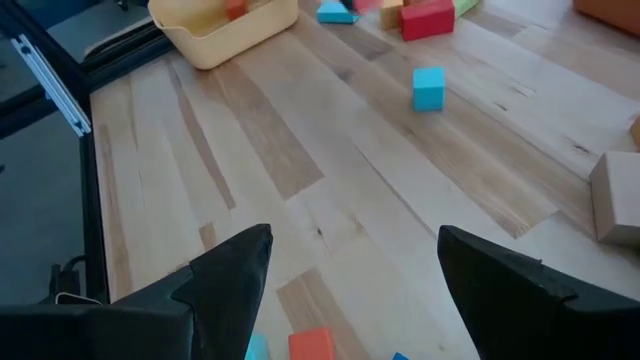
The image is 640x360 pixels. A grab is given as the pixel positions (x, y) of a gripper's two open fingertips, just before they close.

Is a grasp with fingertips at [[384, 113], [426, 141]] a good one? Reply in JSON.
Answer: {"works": false, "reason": "misses"}

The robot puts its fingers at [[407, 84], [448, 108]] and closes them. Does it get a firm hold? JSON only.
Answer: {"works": true}

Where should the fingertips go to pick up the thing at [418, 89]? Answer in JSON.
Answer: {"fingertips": [[404, 96], [454, 93]]}

